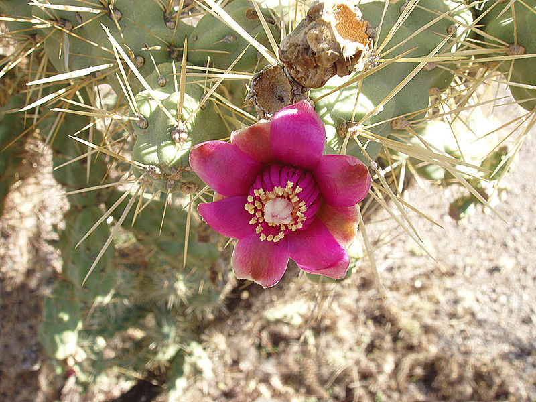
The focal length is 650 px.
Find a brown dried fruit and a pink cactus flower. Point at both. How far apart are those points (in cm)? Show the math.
Brown dried fruit: pixel (274, 91), depth ≈ 20.8 cm
Pink cactus flower: pixel (282, 196), depth ≈ 19.4 cm
Difference in the image plane ≈ 3.4 cm
Depth difference = 20.8 − 19.4 = 1.4 cm
Straight-line distance = √(difference in the image plane² + depth difference²) = √(3.4² + 1.4²) = 3.7 cm
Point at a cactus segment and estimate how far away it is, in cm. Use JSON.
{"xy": [171, 134], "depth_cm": 22.8}
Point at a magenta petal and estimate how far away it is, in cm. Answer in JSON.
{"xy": [224, 167], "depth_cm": 19.7}
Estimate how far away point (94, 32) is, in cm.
29.8
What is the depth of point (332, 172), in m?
0.187
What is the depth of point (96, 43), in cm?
29.8
